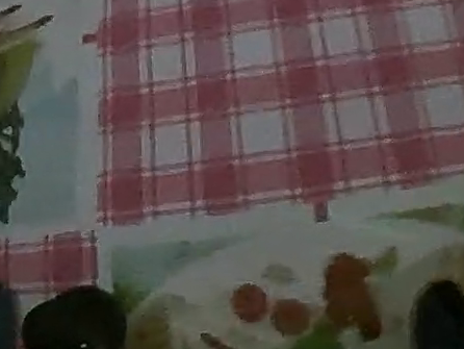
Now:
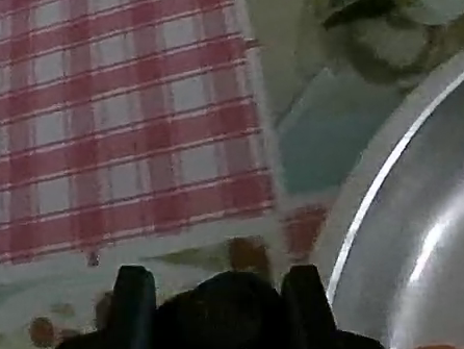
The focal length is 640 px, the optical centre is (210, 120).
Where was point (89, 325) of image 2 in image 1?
[317, 295]
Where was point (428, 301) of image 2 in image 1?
out of view
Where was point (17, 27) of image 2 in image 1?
out of view
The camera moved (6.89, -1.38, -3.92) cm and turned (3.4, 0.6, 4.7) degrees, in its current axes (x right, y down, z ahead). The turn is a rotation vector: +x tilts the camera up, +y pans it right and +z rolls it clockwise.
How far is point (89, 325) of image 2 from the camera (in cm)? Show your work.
Match in image 1: (317, 295)
Lens distortion: too large to triangulate
Estimated depth ≈ 19.7 cm
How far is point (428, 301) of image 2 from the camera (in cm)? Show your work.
Match in image 1: out of view, so can't triangulate
Estimated depth ≈ 17.4 cm
